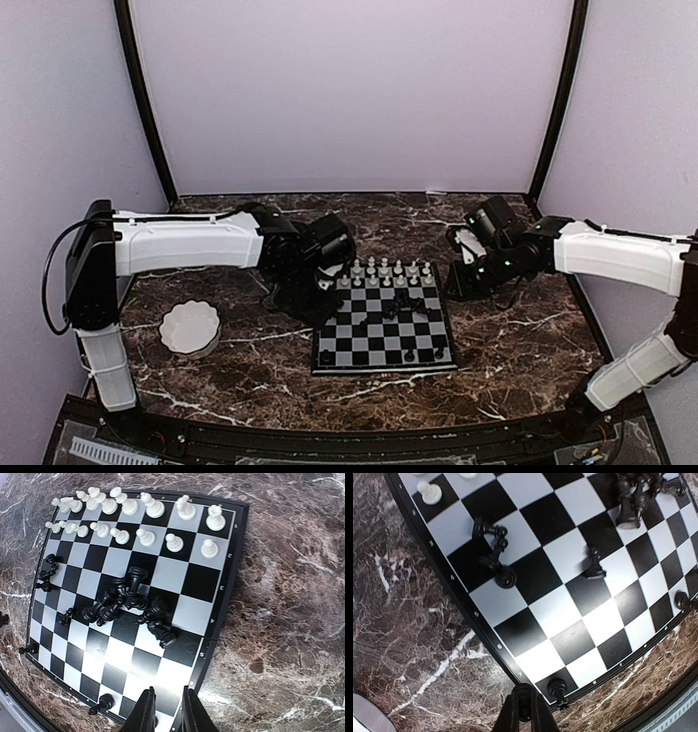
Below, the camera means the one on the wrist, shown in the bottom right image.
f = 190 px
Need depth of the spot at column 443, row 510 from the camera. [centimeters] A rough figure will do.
~12 cm

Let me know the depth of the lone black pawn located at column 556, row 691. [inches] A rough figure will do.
~6 in

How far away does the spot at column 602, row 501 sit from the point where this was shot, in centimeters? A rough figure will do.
~12 cm

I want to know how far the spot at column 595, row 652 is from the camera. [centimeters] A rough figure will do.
~15 cm

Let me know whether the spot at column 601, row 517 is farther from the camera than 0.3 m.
No

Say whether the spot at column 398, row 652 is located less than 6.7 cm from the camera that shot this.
No

